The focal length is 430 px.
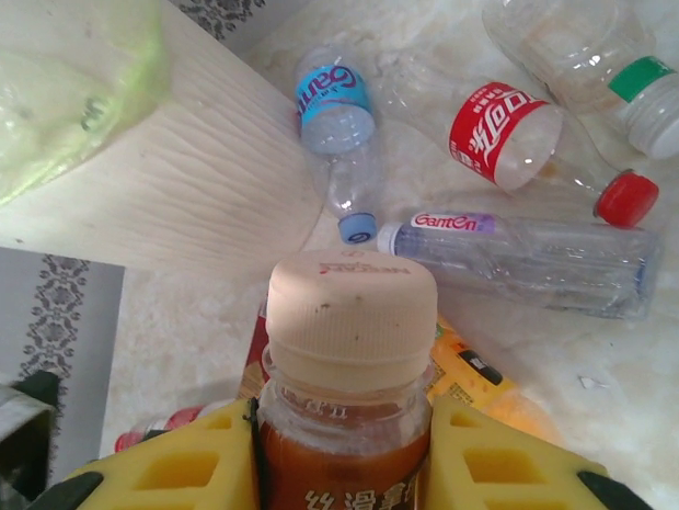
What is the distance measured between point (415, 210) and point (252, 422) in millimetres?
318

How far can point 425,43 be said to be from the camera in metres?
0.42

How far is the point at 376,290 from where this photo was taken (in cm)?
7.1

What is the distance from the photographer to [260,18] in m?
0.58

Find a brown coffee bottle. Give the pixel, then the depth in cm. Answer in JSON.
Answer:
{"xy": [349, 313], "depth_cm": 6.9}

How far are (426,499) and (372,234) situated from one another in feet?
0.99

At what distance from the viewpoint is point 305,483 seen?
0.07 metres

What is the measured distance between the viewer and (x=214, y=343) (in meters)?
0.52

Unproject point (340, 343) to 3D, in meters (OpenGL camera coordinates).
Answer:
(0.000, -0.014, -0.069)

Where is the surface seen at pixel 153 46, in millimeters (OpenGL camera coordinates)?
(-125, 140, -289)

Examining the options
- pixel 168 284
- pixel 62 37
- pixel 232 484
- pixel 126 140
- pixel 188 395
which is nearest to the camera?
pixel 232 484

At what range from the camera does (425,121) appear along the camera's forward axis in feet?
1.17

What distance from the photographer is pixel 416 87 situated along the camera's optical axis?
0.39 meters

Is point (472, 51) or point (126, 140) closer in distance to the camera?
point (126, 140)

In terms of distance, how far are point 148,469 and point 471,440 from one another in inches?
2.06

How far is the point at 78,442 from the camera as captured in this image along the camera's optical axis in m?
0.67

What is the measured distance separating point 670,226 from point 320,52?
1.059ft

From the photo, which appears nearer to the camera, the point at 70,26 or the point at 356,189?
the point at 70,26
